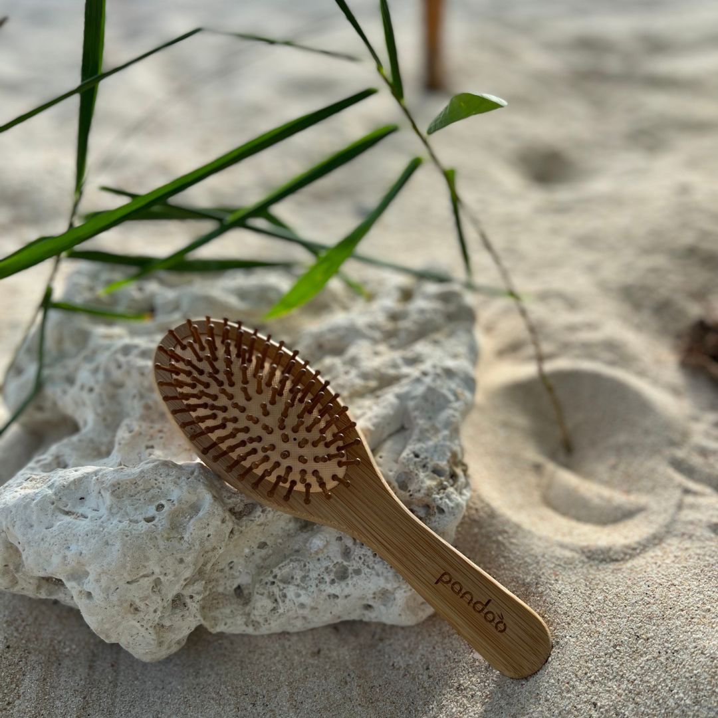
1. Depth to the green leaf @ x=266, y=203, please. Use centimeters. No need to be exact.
Its depth is about 53 centimeters.
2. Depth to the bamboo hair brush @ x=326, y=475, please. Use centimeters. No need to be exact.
Its depth is about 49 centimeters.
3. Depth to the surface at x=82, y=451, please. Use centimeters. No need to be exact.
Its depth is about 53 centimeters.
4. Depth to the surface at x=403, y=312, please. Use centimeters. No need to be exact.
Its depth is about 61 centimeters.
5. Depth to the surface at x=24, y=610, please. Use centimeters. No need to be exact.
Its depth is about 52 centimeters.
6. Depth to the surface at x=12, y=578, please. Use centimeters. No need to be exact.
Its depth is about 49 centimeters.
